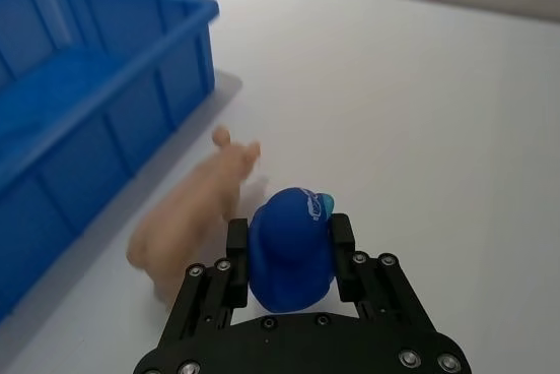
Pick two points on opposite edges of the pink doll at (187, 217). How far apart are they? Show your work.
Real size: about 8.0 cm
Edge pixels: (147, 274), (242, 144)
Size in the image = sqrt((242 - 147)^2 + (274 - 144)^2) = 161 px
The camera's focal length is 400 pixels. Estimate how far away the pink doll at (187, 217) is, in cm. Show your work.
Depth = focal length * real size / size in the image = 400 * 8.0 / 161 = 19.9 cm
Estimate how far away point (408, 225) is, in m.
0.232
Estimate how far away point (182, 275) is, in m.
0.177
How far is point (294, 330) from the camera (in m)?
0.108
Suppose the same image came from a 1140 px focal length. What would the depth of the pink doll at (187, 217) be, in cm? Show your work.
Depth = focal length * real size / size in the image = 1140 * 8.0 / 161 = 56.6 cm
